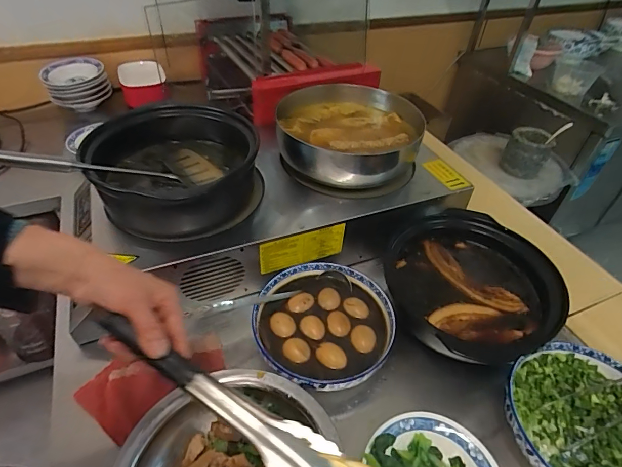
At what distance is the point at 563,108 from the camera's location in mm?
1335

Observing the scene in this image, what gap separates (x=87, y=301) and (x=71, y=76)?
1030 millimetres

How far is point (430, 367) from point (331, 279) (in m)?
0.22

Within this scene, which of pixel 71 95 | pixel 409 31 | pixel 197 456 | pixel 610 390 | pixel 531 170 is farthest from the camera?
pixel 409 31

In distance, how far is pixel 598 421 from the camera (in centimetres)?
52.5

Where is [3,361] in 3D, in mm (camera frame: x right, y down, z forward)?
(-1048, 436, 1309)

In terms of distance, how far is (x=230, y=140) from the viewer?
750 millimetres

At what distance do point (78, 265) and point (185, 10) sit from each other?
1099 millimetres

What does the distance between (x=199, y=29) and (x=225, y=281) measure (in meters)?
0.93

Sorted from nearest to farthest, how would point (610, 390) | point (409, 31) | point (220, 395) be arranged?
point (220, 395) → point (610, 390) → point (409, 31)

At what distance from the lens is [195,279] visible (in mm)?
630

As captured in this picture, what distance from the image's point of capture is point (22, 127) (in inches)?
44.33

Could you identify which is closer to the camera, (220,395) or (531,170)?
(220,395)

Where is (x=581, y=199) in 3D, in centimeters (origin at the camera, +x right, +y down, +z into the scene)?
(105.8, -13.4, 150.4)

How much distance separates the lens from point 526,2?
1496 millimetres

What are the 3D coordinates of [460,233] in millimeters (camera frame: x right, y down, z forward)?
(285, -1, 730)

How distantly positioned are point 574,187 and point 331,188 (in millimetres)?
1153

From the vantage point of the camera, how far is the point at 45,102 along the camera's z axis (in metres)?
1.13

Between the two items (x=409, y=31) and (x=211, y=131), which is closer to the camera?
(x=211, y=131)

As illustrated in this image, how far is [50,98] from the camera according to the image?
1.12m

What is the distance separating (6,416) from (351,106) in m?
1.53

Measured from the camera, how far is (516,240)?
0.69 meters
